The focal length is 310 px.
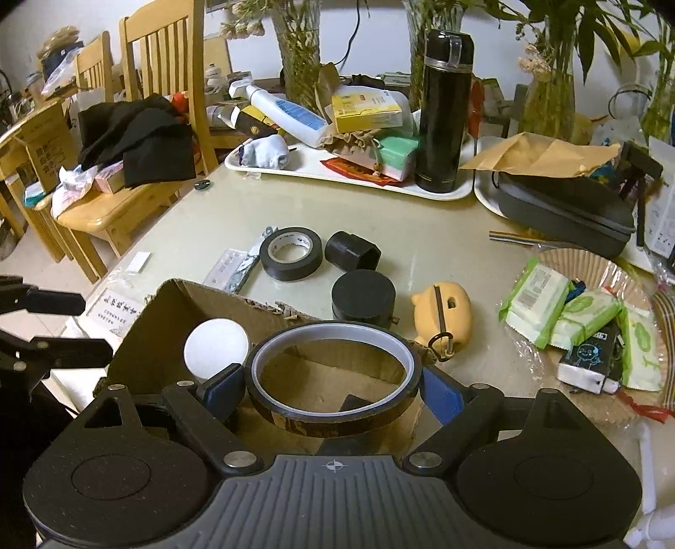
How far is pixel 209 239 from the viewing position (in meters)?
0.405

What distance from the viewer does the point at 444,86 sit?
1.025ft

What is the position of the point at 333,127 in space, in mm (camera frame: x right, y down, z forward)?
(-1, -248, 430)

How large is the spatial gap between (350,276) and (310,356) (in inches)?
3.19

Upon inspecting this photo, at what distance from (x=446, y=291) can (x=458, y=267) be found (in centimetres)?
8.7

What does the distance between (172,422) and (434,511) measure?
0.069 metres

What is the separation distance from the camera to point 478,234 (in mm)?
378

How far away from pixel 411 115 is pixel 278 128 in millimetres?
248

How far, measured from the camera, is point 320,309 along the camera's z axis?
32.2cm

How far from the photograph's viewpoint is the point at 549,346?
25.0 centimetres

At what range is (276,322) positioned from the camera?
0.796 feet

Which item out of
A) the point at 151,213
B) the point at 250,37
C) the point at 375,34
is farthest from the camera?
the point at 250,37

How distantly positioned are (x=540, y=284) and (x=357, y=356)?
201 millimetres

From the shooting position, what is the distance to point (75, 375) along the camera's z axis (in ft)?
0.905

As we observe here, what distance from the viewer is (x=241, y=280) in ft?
1.108

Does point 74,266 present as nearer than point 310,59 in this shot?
No

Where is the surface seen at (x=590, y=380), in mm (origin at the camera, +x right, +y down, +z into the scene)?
(224, 76, 201)

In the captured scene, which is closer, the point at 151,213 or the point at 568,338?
the point at 568,338

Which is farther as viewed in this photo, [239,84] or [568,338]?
[239,84]

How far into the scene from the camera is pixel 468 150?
0.508 m

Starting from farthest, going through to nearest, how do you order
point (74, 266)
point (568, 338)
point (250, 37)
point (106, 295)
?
point (74, 266) > point (250, 37) > point (106, 295) > point (568, 338)

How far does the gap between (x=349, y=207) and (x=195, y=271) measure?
0.723 ft

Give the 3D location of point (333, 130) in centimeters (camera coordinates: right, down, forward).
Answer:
(-0.1, -24.1, 42.6)
